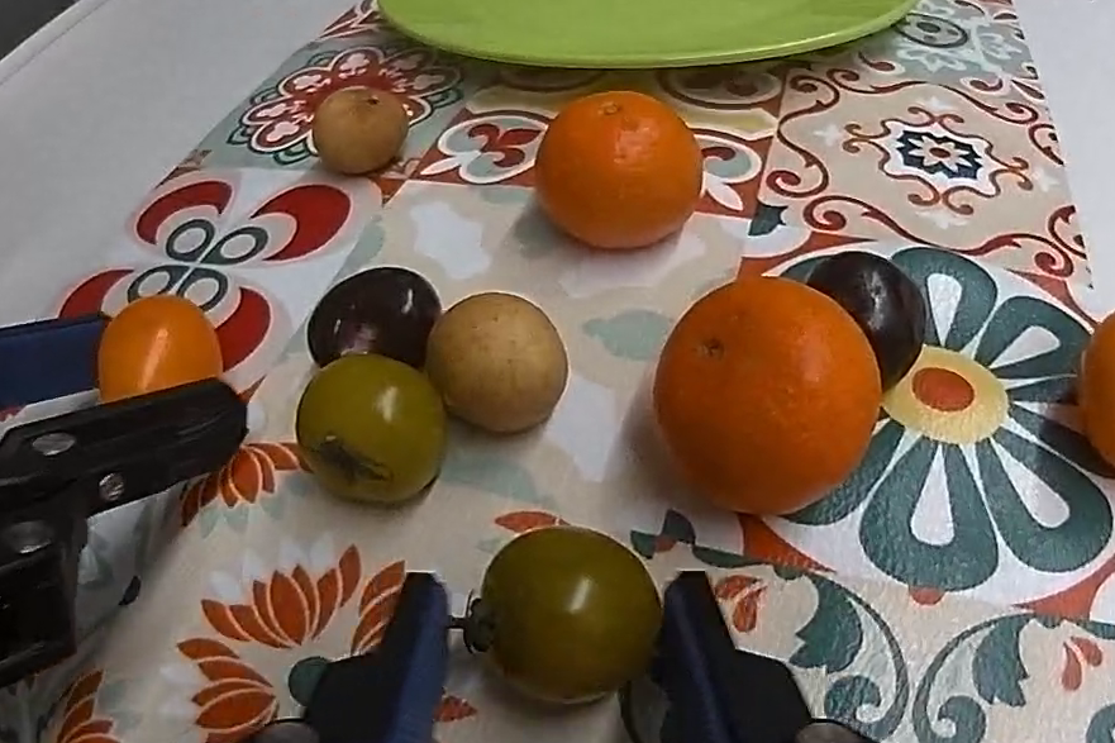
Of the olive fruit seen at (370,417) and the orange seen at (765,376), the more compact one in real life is the olive fruit.
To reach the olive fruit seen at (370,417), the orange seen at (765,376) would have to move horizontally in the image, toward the left.
